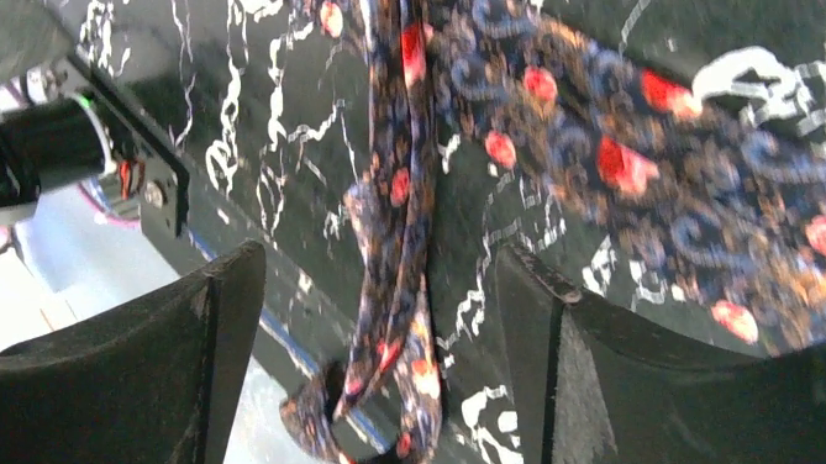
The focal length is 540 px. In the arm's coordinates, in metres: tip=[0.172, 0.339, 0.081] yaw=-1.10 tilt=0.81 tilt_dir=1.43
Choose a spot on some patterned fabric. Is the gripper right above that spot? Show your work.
Patterned fabric: at (788, 243)
Spot straight below the gripper: (500, 179)
Error right in the picture ≈ 0.088 m
Error up in the picture ≈ 0.007 m (measured in the arm's xy plane; from this camera angle, the point appears below the landing spot)
Picture right, in the arm's axes = (cos(yaw), sin(yaw)) = (cos(-1.10), sin(-1.10)) = (0.454, -0.891)
Picture up, in the arm's axes = (-sin(yaw), cos(yaw)) = (0.891, 0.454)
Move = error right × picture right + error up × picture up = 0.088 × (0.454, -0.891) + 0.007 × (0.891, 0.454) = (0.046, -0.075) m
Goal = tip + move = (0.172, 0.339) + (0.046, -0.075) = (0.218, 0.264) m
Length of the move = √(0.046² + (-0.075)²) = 0.088 m
Lined up (within 0.02 m)? 0.088 ≥ 0.02, so no
